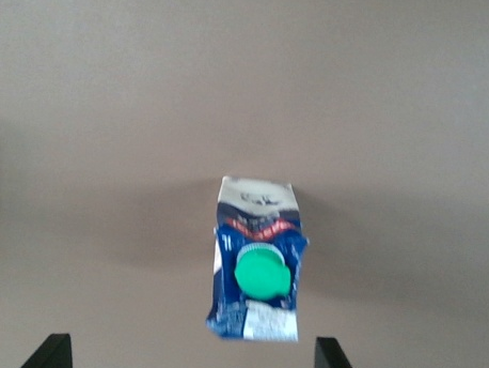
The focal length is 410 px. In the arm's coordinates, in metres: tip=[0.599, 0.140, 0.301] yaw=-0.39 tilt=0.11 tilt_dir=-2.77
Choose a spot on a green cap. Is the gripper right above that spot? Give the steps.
Green cap: pixel (263, 275)
Spot straight below the gripper: (220, 253)
Error right in the image ≈ 0.027 m
Error up in the image ≈ -0.011 m
Image right, in the arm's axes = (cos(yaw), sin(yaw)) = (cos(-0.39), sin(-0.39)) = (0.925, -0.380)
Image up, in the arm's axes = (-sin(yaw), cos(yaw)) = (0.380, 0.925)
Move = error right * image right + error up * image up = 0.027 * (0.925, -0.380) + (-0.011) * (0.380, 0.925) = (0.021, -0.020) m
Target = tip + move = (0.599, 0.140) + (0.021, -0.020) = (0.620, 0.120) m
Distance to move = sqrt(0.021^2 + (-0.020)^2) = 0.029 m
Lined up (within 0.02 m)? 0.029 >= 0.02, so no
